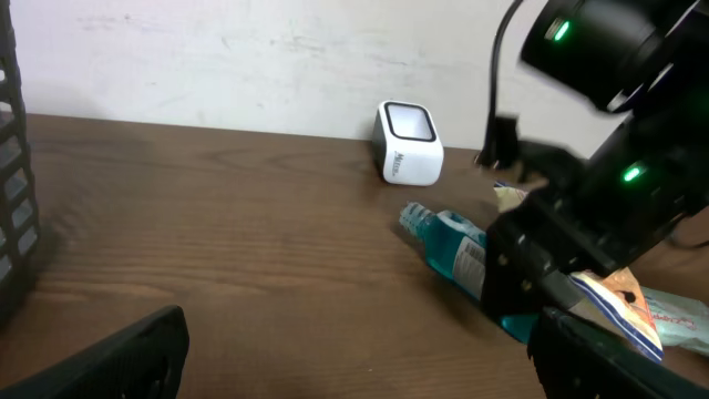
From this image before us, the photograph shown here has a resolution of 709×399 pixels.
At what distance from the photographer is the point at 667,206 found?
197 mm

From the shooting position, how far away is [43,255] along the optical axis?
0.305 m

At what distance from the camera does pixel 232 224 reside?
387mm

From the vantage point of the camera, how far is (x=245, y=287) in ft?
1.043

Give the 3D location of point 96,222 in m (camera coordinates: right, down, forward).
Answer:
(-0.256, 0.021, 0.350)

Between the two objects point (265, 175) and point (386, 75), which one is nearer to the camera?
point (265, 175)

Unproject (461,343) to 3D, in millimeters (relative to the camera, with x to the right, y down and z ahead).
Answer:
(90, 123, 310)

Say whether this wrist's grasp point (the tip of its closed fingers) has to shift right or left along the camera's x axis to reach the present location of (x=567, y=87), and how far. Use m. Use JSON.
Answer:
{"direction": "right", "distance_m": 0.121}

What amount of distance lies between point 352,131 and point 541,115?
375mm

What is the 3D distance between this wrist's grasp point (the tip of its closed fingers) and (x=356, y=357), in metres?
0.204

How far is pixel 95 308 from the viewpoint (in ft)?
0.893

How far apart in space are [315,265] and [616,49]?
0.285 metres

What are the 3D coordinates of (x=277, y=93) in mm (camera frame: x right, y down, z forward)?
(-127, -169, 570)

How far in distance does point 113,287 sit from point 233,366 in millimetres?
126

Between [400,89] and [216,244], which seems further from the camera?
[400,89]

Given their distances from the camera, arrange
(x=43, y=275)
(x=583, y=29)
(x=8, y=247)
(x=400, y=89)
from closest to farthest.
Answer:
(x=583, y=29) < (x=8, y=247) < (x=43, y=275) < (x=400, y=89)

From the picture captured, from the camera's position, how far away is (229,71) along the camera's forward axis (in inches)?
21.15

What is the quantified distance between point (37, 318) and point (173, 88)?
0.376 m

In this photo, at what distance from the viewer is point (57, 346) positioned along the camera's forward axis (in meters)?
0.244

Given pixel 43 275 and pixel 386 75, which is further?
pixel 386 75

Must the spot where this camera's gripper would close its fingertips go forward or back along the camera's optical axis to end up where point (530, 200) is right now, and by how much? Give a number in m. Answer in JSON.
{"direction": "forward", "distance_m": 0.136}

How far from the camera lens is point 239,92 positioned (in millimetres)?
557

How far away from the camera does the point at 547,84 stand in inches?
26.18

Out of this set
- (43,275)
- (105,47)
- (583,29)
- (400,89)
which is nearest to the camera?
(583,29)

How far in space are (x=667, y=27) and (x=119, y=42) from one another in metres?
0.585

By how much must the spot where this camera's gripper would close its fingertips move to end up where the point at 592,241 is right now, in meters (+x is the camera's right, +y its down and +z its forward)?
(0.139, -0.010, 0.115)

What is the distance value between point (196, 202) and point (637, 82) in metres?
0.402
